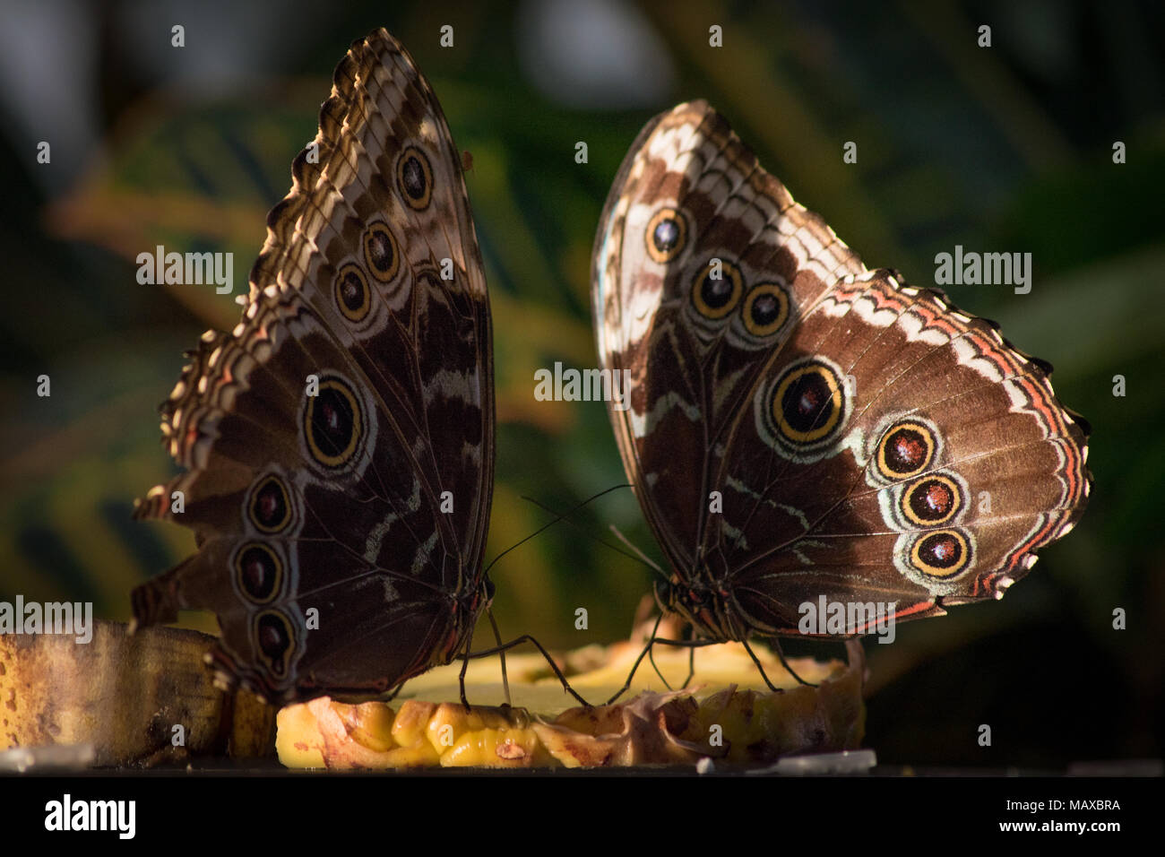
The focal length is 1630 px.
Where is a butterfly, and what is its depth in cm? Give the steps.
Position in the image: (341, 416)
Opposite edges: (299, 696), (397, 43)
Apparent size = sqrt((397 - 299)**2 + (696 - 43)**2) = 660 px
True size ~ 8.8 cm
Depth = focal length * true size / apparent size = 1630 * 8.8 / 660 = 21.7 cm
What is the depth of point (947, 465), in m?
0.232
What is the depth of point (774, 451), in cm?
23.9
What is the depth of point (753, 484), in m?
0.240
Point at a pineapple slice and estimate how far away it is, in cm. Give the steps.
Position in the image: (602, 730)
Opposite edges: (276, 740), (858, 697)
Apparent size = sqrt((858 - 276)**2 + (740 - 697)**2) = 584 px
True size ~ 7.9 cm
Depth = focal length * true size / apparent size = 1630 * 7.9 / 584 = 22.0 cm
